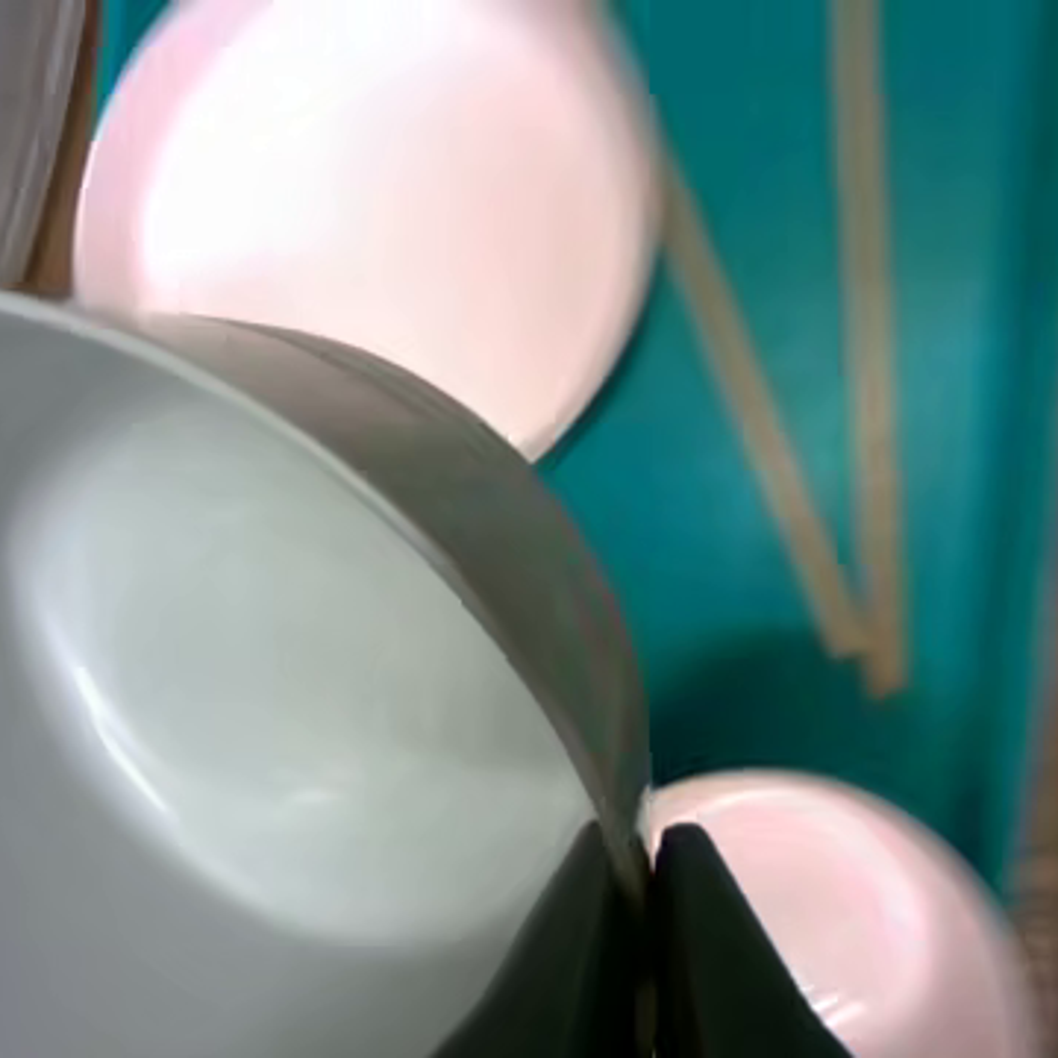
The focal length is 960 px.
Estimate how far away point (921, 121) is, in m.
0.271
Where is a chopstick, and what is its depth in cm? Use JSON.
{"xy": [724, 336], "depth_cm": 27.9}
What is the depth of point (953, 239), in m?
0.268
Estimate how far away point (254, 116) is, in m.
0.302
